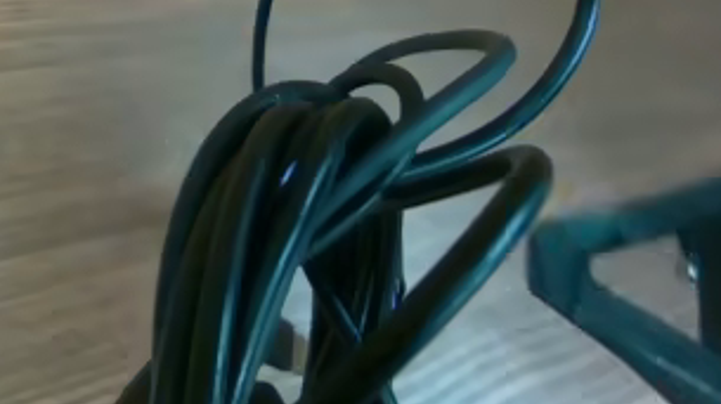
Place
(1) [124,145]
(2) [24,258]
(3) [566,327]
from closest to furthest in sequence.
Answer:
(2) [24,258] → (1) [124,145] → (3) [566,327]

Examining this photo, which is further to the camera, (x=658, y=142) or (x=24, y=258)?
(x=658, y=142)

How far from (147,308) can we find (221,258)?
0.198m

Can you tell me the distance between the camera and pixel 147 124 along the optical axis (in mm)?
279

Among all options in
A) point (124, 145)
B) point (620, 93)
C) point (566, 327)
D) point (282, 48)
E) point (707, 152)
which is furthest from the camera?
point (707, 152)

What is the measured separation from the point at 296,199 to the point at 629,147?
392mm

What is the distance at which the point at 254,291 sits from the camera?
85mm

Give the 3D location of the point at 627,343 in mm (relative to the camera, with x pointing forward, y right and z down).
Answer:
(182, 56, 30)

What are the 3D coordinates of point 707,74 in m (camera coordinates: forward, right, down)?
(0.511, 0.206, -0.079)

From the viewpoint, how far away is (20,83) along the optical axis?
0.821 feet

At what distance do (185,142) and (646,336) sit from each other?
0.171 meters

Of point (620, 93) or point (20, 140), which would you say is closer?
point (20, 140)

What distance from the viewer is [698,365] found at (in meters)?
0.192

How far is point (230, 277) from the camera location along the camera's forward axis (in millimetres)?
82

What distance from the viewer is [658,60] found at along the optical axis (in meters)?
0.481

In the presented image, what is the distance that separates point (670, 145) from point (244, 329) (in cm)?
43.7

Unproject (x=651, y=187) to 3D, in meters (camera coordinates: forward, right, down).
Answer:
(0.459, 0.155, -0.009)

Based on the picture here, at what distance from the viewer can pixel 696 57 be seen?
1.657ft

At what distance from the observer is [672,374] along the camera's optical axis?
0.188 meters

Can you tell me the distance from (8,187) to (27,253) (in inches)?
0.92

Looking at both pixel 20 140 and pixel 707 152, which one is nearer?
pixel 20 140

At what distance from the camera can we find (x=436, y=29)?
0.377m

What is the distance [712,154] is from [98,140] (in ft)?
1.243
